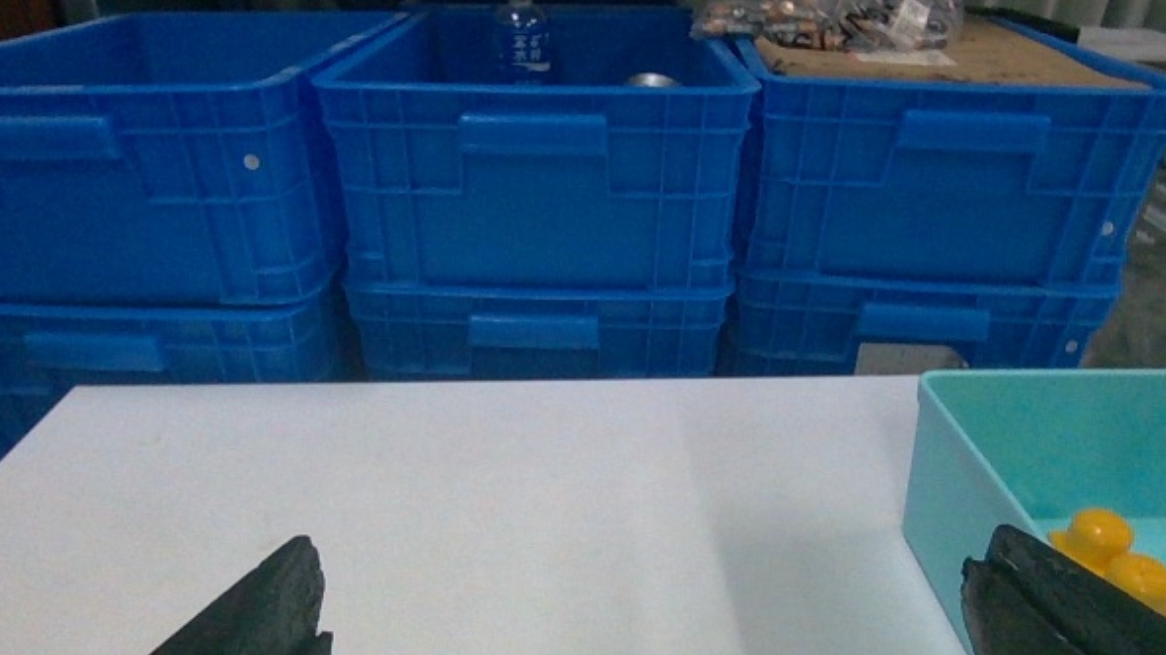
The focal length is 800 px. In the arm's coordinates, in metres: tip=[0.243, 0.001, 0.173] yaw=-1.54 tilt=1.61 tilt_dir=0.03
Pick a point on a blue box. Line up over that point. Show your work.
Blue box: pixel (938, 466)
Spot straight below the gripper: below the picture
Gap right in the picture ~ 0.172 m
Gap up in the picture ~ 0.256 m
Picture right, in the arm's axes = (cos(yaw), sin(yaw)) = (cos(-1.54), sin(-1.54)) = (0.031, -1.000)
Picture up, in the arm's axes = (-sin(yaw), cos(yaw)) = (1.000, 0.031)
Move = gap right * picture right + gap up * picture up = 0.172 * (0.031, -1.000) + 0.256 * (1.000, 0.031) = (0.261, -0.164) m
Goal = tip + move = (0.243, 0.001) + (0.261, -0.164) = (0.504, -0.163) m
Distance to move = sqrt(0.261**2 + (-0.164)**2) = 0.308 m
Already lined up (within 0.02 m)? 0.308 >= 0.02, so no
